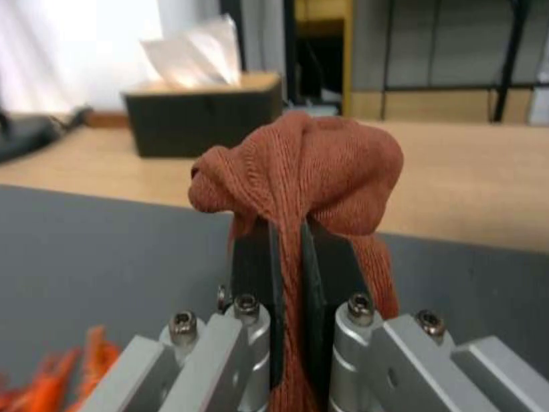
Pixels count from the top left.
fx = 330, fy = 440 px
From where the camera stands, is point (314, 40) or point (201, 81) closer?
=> Point (201, 81)
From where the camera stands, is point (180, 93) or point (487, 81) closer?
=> Point (180, 93)
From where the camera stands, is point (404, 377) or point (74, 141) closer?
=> Point (404, 377)
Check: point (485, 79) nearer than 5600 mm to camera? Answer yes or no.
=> Yes
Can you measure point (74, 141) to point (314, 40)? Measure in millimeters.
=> Approx. 1878 mm
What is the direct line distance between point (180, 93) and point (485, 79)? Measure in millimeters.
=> Approx. 2497 mm
